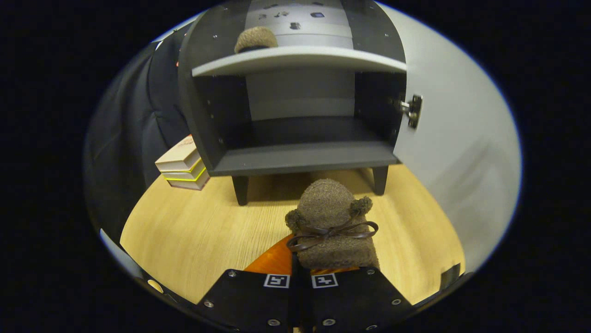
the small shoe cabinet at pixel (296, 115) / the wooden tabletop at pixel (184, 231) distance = 48.0 cm
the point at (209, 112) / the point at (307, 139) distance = 19.8 cm
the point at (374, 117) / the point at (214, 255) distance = 49.3 cm
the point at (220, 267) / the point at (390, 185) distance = 43.3 cm
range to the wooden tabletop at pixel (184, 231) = 24.6 cm
